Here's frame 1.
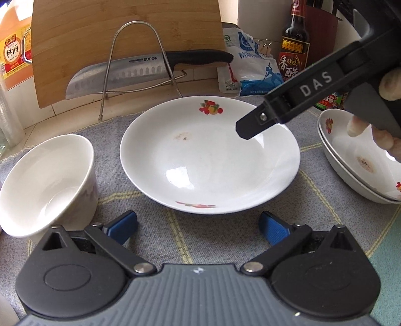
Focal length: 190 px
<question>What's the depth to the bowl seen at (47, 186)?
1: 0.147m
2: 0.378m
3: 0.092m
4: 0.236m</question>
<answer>1</answer>
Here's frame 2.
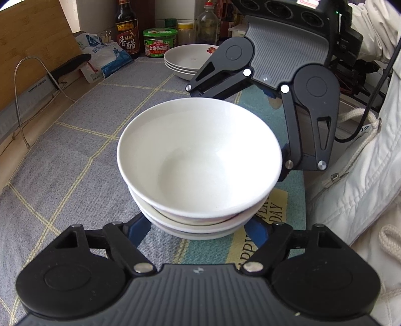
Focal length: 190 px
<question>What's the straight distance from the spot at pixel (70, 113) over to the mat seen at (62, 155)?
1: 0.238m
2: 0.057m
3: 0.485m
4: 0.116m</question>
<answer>4</answer>
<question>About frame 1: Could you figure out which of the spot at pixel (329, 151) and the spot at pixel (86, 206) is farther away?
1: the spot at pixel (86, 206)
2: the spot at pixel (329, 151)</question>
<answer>2</answer>
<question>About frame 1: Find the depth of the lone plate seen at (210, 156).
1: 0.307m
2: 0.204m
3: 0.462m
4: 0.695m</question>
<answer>2</answer>
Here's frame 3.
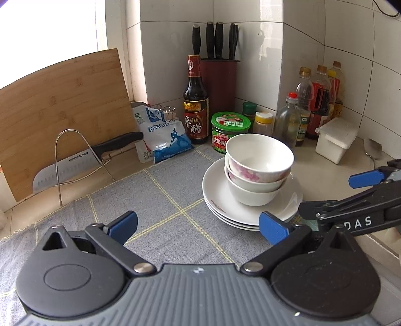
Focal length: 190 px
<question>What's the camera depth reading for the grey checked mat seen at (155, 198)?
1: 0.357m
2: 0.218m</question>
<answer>1</answer>
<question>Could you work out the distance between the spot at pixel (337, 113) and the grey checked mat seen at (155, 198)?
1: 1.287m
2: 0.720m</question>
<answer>2</answer>
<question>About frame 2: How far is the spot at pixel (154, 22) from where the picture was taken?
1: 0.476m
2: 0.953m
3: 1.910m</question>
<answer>1</answer>
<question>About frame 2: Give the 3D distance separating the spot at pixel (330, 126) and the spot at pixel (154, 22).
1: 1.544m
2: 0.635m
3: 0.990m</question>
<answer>2</answer>
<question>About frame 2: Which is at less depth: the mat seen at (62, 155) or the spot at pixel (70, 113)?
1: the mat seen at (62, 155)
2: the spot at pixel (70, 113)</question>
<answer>1</answer>
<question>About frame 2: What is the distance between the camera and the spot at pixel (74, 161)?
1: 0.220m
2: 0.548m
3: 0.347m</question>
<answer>1</answer>
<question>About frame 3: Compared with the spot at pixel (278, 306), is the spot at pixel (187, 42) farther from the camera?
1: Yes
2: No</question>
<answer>1</answer>
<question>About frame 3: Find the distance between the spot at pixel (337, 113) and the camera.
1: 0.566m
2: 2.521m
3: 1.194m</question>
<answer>1</answer>
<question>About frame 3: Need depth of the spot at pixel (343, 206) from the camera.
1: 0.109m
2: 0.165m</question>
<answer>1</answer>
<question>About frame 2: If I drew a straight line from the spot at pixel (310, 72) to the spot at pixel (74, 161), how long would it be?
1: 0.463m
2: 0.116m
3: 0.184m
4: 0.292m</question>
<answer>4</answer>
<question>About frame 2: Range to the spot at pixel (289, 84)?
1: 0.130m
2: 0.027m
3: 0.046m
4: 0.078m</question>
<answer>1</answer>
